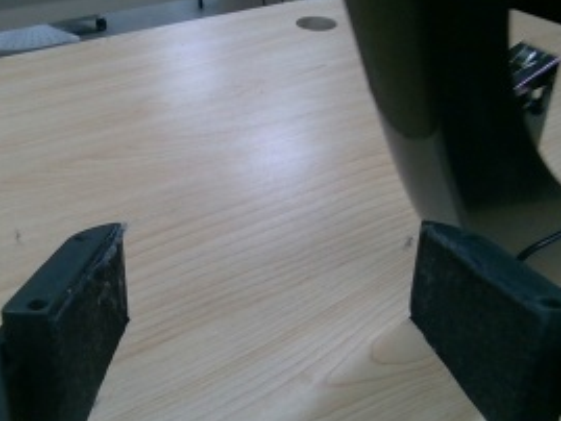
Tell me the distance from the camera to point (407, 61). I need it in cm. A rough figure will do.
11 cm
Give me the depth of point (324, 363). I need it in cm. A rough figure will do.
22 cm
What distance separates point (524, 315) from the camera (cm)? A rough figure will do.
7 cm
